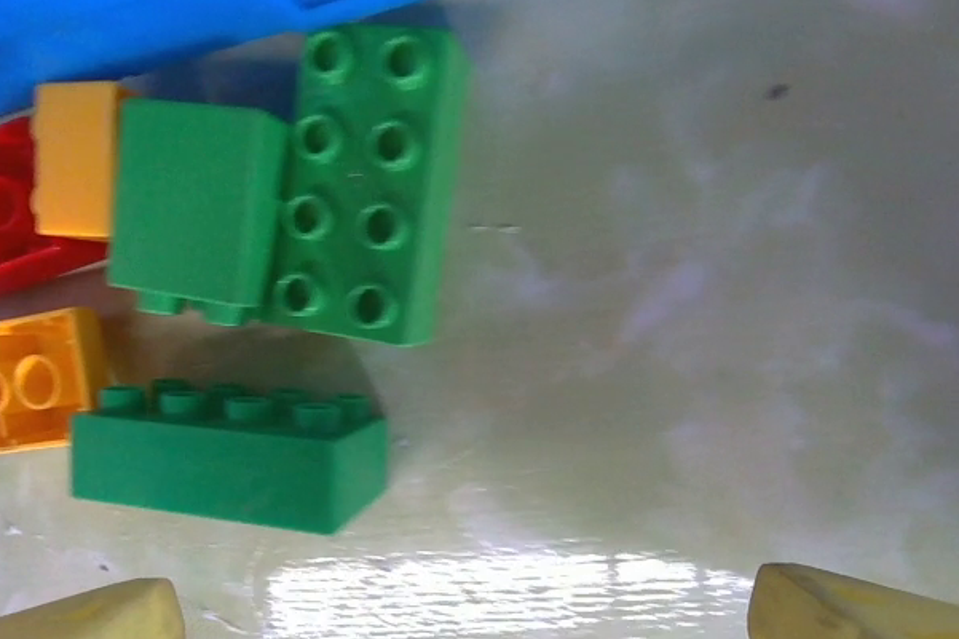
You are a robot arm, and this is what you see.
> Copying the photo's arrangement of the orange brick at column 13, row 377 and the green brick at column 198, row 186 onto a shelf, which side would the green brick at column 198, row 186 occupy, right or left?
right
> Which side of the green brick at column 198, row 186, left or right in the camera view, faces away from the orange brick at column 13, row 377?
right
